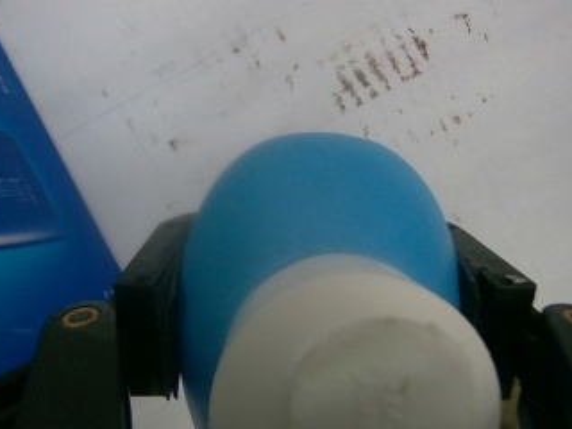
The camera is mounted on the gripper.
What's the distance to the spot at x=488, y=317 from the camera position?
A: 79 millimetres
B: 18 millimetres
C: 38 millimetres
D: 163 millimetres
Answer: A: 79 millimetres
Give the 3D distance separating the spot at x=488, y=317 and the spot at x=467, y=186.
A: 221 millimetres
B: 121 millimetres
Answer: A: 221 millimetres
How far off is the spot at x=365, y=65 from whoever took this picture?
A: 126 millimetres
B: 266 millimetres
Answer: B: 266 millimetres
